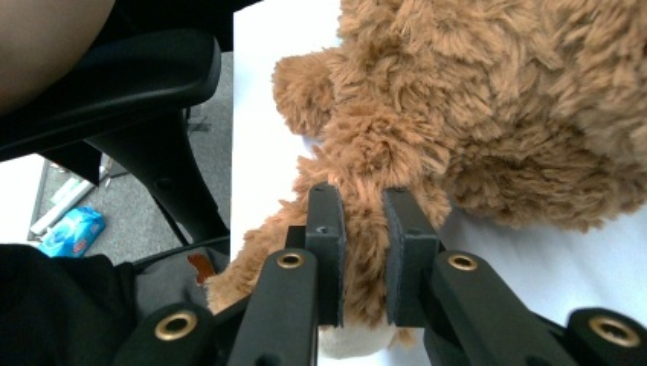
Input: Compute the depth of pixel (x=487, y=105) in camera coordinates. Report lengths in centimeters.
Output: 11.7 centimeters
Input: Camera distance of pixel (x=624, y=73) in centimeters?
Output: 9.2 centimeters
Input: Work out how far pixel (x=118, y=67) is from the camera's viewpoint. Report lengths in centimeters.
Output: 26.5 centimeters
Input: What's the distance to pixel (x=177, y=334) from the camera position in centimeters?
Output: 5.2 centimeters
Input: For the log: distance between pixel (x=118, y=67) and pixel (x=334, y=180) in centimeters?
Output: 25.3 centimeters
